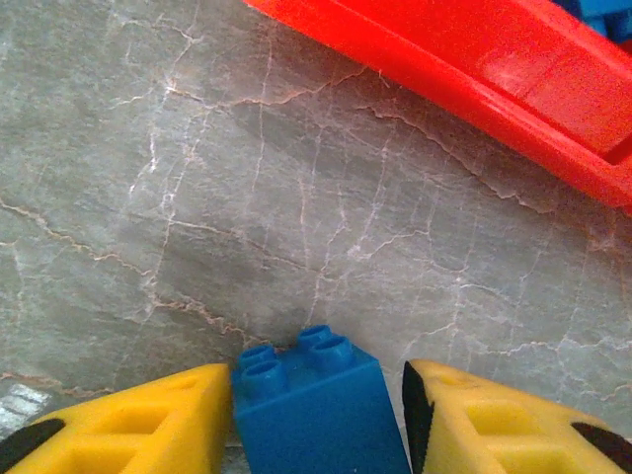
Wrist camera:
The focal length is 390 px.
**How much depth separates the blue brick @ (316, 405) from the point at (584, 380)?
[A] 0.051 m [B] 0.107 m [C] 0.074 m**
[A] 0.051 m

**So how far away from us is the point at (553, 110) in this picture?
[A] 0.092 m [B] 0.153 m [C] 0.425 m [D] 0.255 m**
[A] 0.092 m

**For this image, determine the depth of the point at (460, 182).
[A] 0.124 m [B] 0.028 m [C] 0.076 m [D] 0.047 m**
[A] 0.124 m

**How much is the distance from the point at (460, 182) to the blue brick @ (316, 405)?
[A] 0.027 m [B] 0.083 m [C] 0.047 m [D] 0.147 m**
[B] 0.083 m

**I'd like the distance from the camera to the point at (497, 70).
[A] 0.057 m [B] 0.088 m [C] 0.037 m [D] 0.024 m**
[B] 0.088 m

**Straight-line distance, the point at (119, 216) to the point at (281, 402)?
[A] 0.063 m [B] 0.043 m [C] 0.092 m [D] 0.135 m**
[A] 0.063 m

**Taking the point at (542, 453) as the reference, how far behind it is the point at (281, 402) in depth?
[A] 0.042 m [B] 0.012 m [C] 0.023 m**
[C] 0.023 m

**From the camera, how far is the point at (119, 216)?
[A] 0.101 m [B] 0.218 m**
[A] 0.101 m

